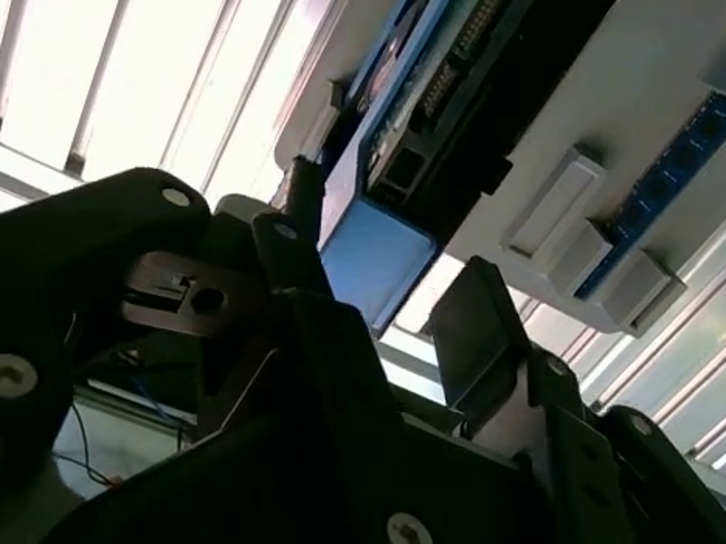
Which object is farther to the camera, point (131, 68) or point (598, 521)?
point (131, 68)

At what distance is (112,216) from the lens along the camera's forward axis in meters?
0.093

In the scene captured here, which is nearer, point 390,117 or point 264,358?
point 264,358

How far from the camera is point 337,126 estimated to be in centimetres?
24.7

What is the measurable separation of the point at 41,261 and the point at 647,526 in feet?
0.332

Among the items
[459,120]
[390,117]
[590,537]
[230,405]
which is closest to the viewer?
[590,537]

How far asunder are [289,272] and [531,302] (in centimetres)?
24.8

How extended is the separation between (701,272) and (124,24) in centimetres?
30.3

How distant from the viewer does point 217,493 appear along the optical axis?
0.066 meters

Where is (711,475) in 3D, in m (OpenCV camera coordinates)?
(0.225, 0.131, 0.397)

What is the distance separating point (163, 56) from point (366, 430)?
0.237 metres

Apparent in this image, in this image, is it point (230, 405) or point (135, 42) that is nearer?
point (230, 405)

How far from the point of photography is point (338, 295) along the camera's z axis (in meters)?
0.141

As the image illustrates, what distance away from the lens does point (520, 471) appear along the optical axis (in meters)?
0.090

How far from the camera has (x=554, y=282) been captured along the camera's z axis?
30.0cm

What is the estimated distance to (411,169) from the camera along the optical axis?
0.131 m

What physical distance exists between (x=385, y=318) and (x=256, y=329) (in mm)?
48

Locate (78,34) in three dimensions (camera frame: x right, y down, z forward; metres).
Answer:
(-0.122, -0.101, 0.259)

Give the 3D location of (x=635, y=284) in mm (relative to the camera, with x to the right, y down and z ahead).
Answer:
(133, 6, 302)

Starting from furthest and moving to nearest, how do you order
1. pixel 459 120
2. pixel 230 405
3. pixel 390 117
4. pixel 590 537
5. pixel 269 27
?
pixel 269 27, pixel 390 117, pixel 459 120, pixel 230 405, pixel 590 537

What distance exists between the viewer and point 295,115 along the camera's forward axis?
269mm

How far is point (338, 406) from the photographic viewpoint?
76 millimetres

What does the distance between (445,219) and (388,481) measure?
0.077m
